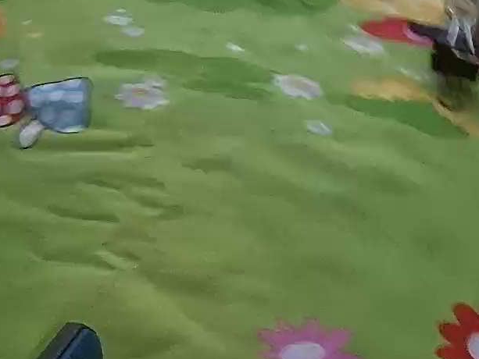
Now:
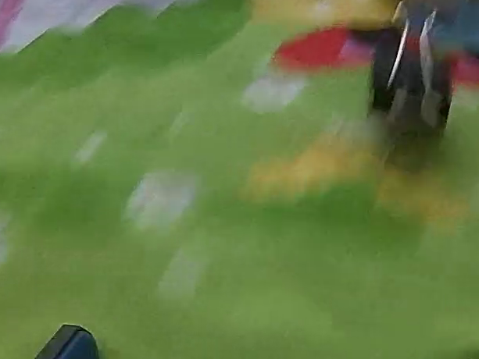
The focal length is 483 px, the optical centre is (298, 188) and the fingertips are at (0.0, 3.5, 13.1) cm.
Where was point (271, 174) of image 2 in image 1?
[370, 86]
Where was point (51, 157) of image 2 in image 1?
[199, 51]
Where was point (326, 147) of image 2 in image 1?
[402, 80]
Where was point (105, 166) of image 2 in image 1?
[248, 63]
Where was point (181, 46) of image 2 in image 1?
[292, 6]
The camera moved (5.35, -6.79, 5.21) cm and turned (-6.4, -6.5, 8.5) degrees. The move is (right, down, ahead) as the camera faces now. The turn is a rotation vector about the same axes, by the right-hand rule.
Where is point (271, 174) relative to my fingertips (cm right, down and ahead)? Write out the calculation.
Same point in image 1: (370, 86)
Lens distortion: small
Without the rotation = (370, 86) rotated by (6.4, 6.5, -8.5) degrees = (409, 11)
Shift in y = 11 - 174 = -163 px
Pixels from centre = 11 - 188 = -177 px
Depth = (focal length * move down - pixels from centre * move ahead) / shift = (483 * (-6.79) - (-177) * 5.21) / (-163) = (-3279.57 - (-922.17)) / (-163) = -2357.4 / (-163) = 14.5 cm
Right of the camera = (x - centre x) * depth / focal length = (271 - 298) * 14.5 / 483 = -0.8 cm
Down from the camera = (y - centre y) * depth / focal length = (174 - 188) * 14.5 / 483 = -0.4 cm
Offset = (right, down, depth) - fingertips = (-0.8, -0.4, 14.5) - (0.0, 3.5, 13.1) = (-0.8, -3.9, 1.4) cm
Between the fingers? no
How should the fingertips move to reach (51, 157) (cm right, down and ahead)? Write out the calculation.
Same point in image 1: (199, 51)
Lens distortion: too large to triangulate
Depth by eye ~ 14.8 cm
Right of the camera ~ -8.3 cm
Down from the camera ~ -1.0 cm
Offset = (right, down, depth) - fingertips = (-8.3, -1.0, 14.8) - (0.0, 3.5, 13.1) = (-8.3, -4.5, 1.7) cm
Between the fingers? no
